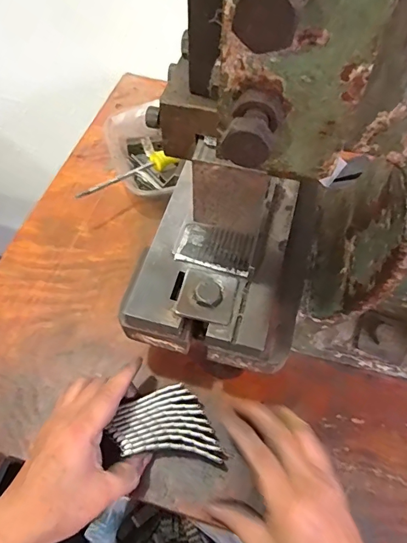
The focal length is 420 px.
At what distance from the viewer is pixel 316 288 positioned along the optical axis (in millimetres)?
335

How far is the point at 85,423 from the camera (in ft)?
0.97

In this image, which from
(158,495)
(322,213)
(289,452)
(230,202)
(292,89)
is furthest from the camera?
(322,213)

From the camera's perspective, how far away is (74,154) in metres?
0.52

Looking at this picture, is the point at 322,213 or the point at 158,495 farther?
the point at 322,213

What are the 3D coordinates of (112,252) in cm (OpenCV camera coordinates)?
(-9.6, -2.1, 44.6)

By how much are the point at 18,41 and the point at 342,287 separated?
65.1 cm

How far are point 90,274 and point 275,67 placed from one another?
32.6 cm

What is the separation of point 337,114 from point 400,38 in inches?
1.24

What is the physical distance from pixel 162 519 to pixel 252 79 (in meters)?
0.79

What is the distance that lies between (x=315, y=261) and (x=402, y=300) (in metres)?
0.10

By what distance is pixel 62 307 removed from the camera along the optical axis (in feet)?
1.35

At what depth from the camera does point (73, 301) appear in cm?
41.5

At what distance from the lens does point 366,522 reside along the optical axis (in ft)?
1.05

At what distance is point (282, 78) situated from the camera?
0.485ft

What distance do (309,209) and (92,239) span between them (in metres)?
0.23

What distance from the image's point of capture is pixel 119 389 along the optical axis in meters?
0.32

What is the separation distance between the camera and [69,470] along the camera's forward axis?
0.28m

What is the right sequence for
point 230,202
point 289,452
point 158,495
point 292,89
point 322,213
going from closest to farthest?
point 292,89 < point 230,202 < point 289,452 < point 158,495 < point 322,213

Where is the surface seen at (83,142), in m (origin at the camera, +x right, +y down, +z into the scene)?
(-0.151, -0.163, 0.534)

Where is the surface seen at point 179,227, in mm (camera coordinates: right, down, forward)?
(-19, -35, 339)

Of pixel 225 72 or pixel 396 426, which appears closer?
pixel 225 72

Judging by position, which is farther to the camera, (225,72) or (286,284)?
(286,284)
